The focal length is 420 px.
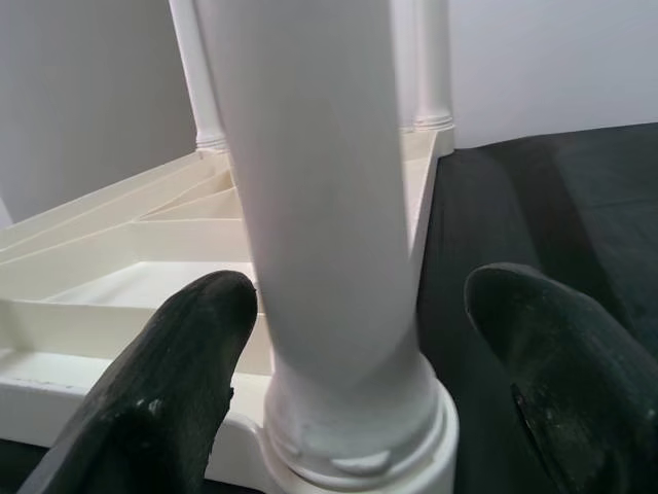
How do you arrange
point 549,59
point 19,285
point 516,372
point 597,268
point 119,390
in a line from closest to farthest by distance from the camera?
point 119,390
point 516,372
point 597,268
point 19,285
point 549,59

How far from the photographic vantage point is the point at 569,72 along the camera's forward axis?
0.464m

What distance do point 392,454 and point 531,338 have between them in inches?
1.43

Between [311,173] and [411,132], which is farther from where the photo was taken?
[411,132]

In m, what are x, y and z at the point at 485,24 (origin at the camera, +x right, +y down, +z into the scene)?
(0.178, -0.242, 0.470)

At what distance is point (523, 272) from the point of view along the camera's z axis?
0.272 feet

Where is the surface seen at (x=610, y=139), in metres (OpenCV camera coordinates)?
(0.281, -0.098, 0.413)

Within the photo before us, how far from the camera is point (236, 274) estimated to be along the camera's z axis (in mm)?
95

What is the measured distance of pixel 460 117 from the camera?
1.681ft

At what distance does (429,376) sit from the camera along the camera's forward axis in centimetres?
9.6

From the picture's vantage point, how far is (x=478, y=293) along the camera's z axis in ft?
0.309

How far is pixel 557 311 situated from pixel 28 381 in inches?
5.64

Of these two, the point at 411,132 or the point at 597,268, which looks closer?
the point at 597,268

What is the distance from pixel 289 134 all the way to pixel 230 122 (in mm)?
12

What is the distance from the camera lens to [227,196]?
1.190 ft

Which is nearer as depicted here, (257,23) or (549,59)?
(257,23)

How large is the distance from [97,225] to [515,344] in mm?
361

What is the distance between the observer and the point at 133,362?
0.203 feet

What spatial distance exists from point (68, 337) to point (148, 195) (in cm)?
24.4

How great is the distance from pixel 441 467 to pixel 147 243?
0.270m

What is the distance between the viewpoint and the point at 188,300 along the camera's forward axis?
0.254 ft

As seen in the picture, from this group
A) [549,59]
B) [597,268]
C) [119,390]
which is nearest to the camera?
[119,390]

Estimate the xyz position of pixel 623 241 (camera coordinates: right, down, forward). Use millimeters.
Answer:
(152, 2, 212)
